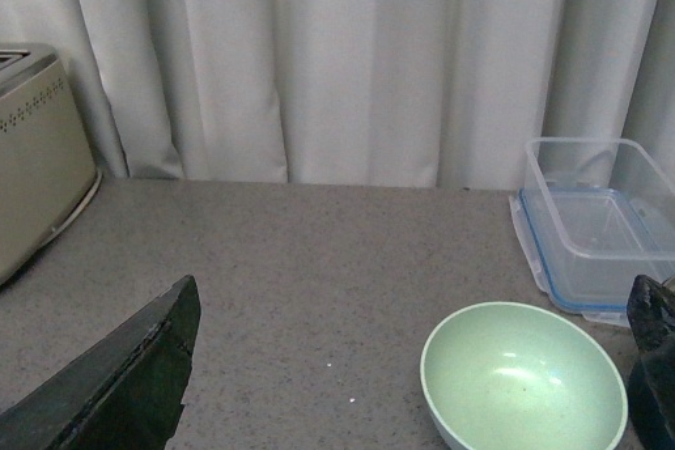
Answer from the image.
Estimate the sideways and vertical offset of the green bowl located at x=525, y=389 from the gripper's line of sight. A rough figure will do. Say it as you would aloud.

Twelve centimetres to the right and twenty-eight centimetres down.

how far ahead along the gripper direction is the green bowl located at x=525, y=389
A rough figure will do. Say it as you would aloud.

Nineteen centimetres.

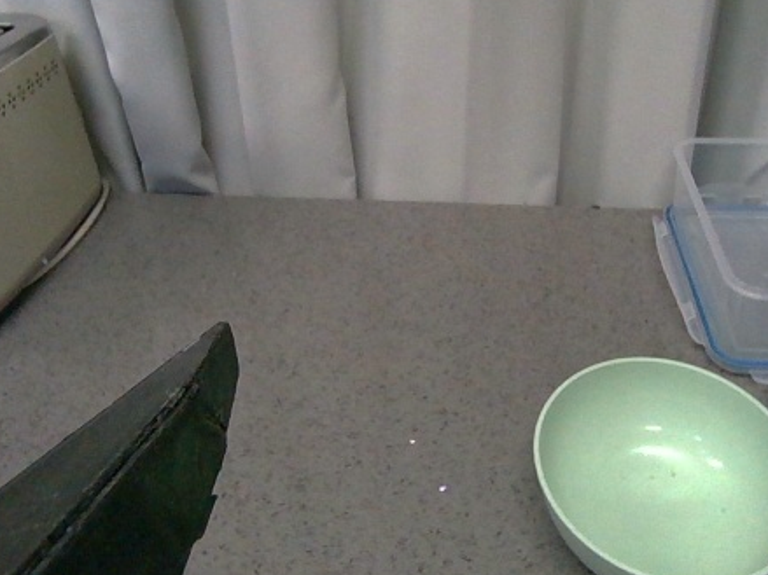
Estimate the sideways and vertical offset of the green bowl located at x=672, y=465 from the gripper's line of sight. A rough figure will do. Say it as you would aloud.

Twelve centimetres to the right and twenty-eight centimetres down.

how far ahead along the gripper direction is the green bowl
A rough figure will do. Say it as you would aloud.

Twenty centimetres.

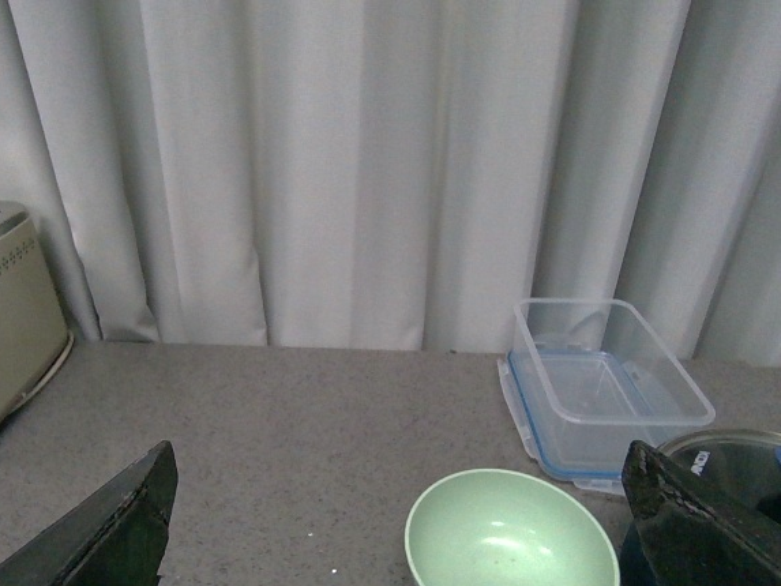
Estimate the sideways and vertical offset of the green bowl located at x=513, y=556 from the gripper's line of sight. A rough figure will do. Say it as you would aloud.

Twelve centimetres to the right and twenty-eight centimetres down.

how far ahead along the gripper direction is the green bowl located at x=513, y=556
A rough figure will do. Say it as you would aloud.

Nineteen centimetres.

